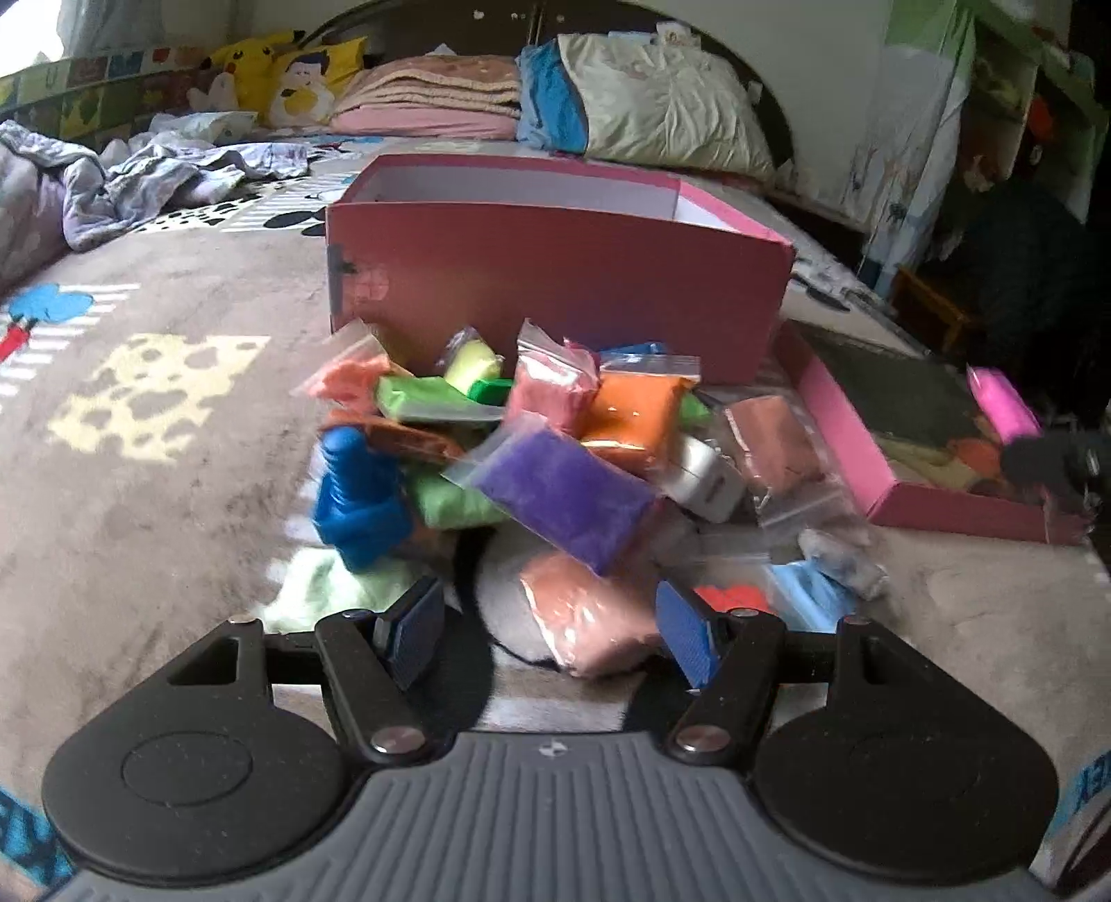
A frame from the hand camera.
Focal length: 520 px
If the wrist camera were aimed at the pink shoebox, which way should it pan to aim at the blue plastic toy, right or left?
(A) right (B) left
B
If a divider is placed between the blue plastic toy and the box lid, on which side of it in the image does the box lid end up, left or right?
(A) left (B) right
B
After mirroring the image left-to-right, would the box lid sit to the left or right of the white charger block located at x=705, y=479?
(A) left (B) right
A
